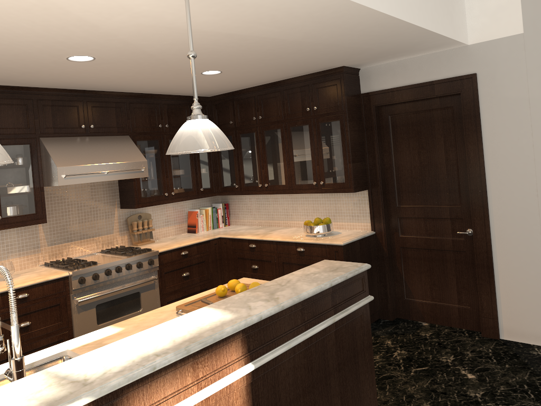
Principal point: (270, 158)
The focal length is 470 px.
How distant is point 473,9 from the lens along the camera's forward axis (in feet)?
13.4

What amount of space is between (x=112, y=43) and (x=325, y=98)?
235 cm

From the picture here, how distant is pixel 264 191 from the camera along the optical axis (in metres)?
5.38

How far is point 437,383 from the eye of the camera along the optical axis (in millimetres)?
3424

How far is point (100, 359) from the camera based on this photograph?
1654 mm

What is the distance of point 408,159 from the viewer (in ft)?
15.2

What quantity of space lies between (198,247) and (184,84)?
5.92 feet

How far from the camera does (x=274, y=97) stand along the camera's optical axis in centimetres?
521

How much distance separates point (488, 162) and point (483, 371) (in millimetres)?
1694

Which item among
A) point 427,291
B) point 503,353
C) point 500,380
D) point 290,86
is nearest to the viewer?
point 500,380

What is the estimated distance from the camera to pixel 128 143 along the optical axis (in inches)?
192

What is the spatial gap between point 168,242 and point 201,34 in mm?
2914

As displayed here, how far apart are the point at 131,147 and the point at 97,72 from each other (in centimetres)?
114

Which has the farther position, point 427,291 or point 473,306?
point 427,291

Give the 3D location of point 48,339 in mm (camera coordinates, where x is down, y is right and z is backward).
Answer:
(1524, -1876, -3948)

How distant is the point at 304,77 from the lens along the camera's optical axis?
16.1 ft

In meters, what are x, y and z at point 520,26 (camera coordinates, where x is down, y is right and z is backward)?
(-1.09, 2.05, -3.84)

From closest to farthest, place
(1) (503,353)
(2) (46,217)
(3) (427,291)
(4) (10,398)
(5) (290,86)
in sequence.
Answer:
(4) (10,398) → (1) (503,353) → (2) (46,217) → (3) (427,291) → (5) (290,86)

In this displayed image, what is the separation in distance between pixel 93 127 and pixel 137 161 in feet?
1.81

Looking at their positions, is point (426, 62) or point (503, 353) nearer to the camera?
point (503, 353)

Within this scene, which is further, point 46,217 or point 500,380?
point 46,217

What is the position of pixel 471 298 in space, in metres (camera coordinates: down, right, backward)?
(1.28, 1.85, -4.30)

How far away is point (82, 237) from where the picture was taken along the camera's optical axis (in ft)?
15.9
